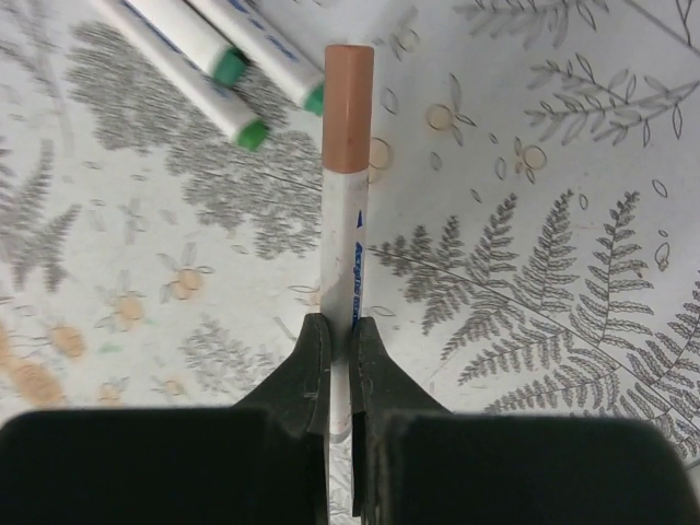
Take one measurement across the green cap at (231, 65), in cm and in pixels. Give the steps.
Real span ≈ 1.2 cm
Opposite edges: (219, 83), (240, 54)
Span in pixels = √((240 − 219)² + (83 − 54)²) = 36 px
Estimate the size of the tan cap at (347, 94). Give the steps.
Real span ≈ 3.0 cm
Opposite edges: (346, 173), (349, 45)
Span in pixels = √((349 − 346)² + (173 − 45)²) = 128 px
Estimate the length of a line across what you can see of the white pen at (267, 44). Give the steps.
Real span ≈ 1.2 cm
Opposite edges: (252, 60), (278, 33)
Span in pixels = √((278 − 252)² + (60 − 33)²) = 37 px
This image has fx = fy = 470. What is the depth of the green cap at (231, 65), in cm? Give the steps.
Depth = focal length × real span ÷ span in pixels = 470 × 1.2 ÷ 36 = 15.7 cm
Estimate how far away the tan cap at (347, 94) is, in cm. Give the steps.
Depth = focal length × real span ÷ span in pixels = 470 × 3.0 ÷ 128 = 11.0 cm
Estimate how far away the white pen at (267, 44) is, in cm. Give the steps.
Depth = focal length × real span ÷ span in pixels = 470 × 1.2 ÷ 37 = 15.2 cm
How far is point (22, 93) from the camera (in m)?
0.190
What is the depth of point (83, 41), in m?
0.177
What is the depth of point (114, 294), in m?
0.213
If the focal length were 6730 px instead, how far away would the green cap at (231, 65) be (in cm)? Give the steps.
Depth = focal length × real span ÷ span in pixels = 6730 × 1.2 ÷ 36 = 224.3 cm
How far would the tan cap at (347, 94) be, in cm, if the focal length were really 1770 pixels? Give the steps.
Depth = focal length × real span ÷ span in pixels = 1770 × 3.0 ÷ 128 = 41.5 cm
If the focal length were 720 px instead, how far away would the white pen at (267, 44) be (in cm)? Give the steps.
Depth = focal length × real span ÷ span in pixels = 720 × 1.2 ÷ 37 = 23.4 cm
